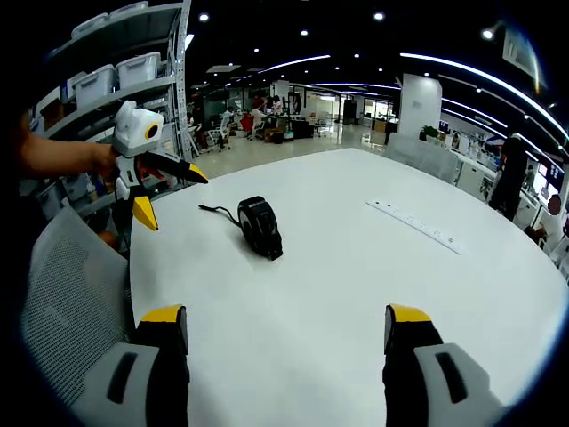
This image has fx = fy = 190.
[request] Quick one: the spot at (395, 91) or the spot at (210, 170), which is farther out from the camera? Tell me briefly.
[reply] I think the spot at (395, 91).
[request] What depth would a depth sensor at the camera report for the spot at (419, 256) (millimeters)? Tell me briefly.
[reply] The spot at (419, 256) sits about 304 mm away.
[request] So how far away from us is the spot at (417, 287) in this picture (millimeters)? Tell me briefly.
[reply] I'd say 245 mm.
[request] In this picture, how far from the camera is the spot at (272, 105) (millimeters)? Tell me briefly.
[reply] It's about 4840 mm away.
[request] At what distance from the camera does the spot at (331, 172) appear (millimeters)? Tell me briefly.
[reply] 668 mm, roughly.
